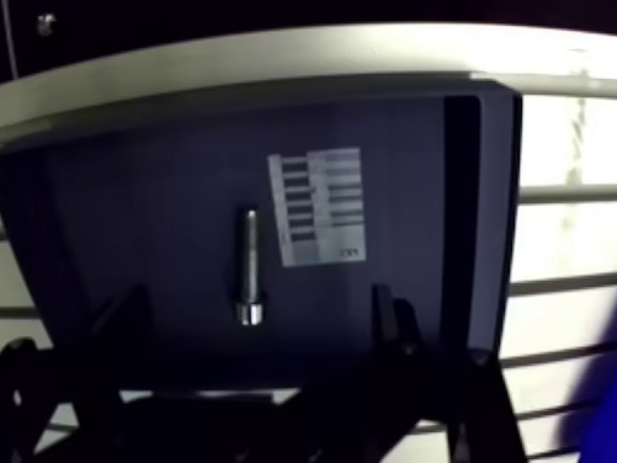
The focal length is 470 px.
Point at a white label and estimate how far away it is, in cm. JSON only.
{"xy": [314, 179], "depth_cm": 18.5}
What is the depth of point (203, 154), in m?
0.179
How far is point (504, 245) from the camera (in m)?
0.176
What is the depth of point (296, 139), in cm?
17.8
